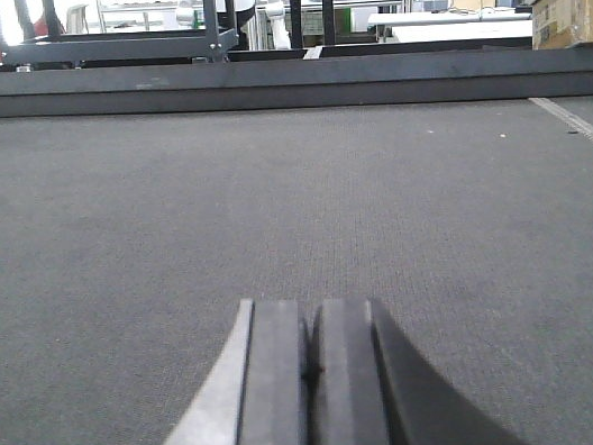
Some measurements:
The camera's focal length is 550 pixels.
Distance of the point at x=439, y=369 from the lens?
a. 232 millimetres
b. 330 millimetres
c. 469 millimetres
b
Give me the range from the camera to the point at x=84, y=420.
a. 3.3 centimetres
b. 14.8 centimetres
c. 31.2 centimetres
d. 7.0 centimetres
c
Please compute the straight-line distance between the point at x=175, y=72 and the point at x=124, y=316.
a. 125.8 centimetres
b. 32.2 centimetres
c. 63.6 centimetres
c
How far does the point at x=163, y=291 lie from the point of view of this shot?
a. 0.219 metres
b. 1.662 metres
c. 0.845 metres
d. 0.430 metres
d
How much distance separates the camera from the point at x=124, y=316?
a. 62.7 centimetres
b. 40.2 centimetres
b
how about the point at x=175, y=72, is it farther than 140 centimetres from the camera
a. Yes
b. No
b
